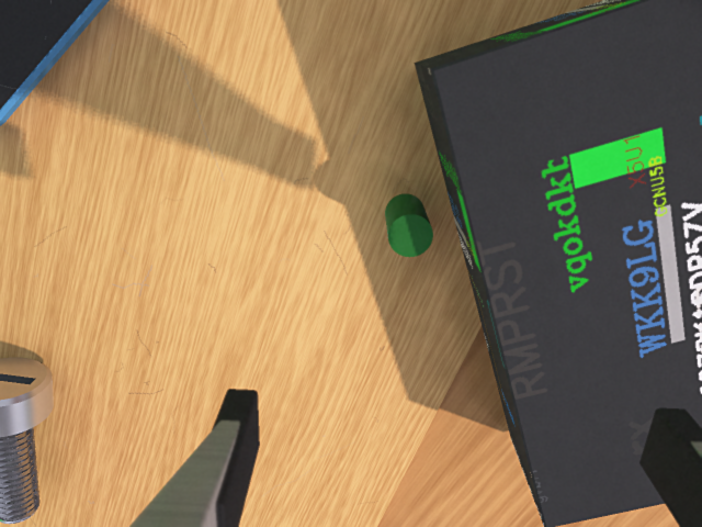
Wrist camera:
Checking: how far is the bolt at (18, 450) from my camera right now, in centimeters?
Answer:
Close to 25.7 centimeters.
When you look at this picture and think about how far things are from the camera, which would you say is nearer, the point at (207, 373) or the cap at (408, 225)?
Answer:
The closer one is the cap at (408, 225).
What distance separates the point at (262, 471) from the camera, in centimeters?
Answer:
Looks like 29.0 centimeters.
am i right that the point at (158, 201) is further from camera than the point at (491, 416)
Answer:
no
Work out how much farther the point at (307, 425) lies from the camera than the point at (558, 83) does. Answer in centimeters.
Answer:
Roughly 11.6 centimeters farther from the camera.
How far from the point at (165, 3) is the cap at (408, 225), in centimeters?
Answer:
roughly 12.4 centimeters
